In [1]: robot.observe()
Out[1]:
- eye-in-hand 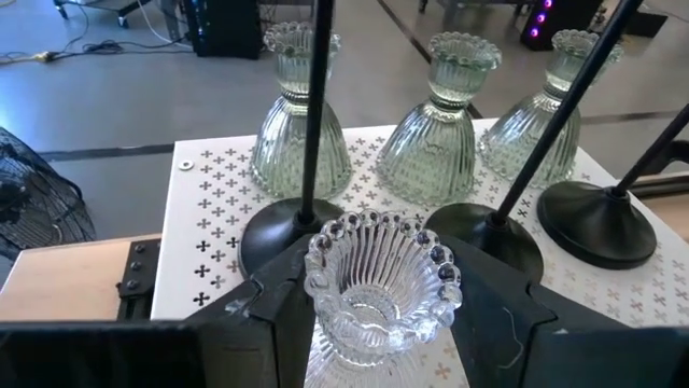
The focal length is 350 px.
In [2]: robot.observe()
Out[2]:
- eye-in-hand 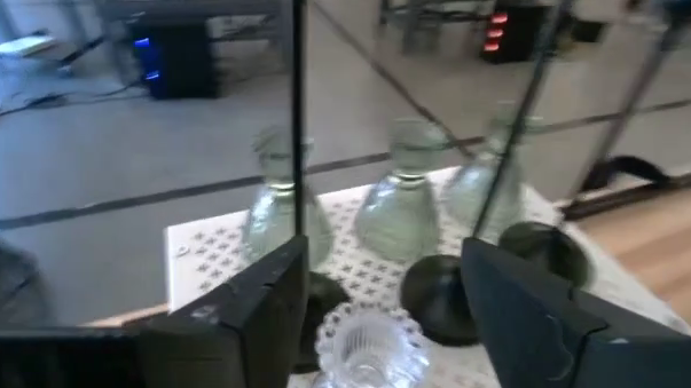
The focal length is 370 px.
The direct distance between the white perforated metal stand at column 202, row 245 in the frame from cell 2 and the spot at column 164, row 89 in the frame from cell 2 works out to 2.687 m.
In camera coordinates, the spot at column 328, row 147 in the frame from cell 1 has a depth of 0.215 m.
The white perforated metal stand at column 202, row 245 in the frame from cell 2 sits 0.284 m from the camera.
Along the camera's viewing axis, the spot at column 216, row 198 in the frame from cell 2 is 1.857 m out.
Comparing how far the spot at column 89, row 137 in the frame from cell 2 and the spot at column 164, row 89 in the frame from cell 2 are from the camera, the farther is the spot at column 164, row 89 in the frame from cell 2.
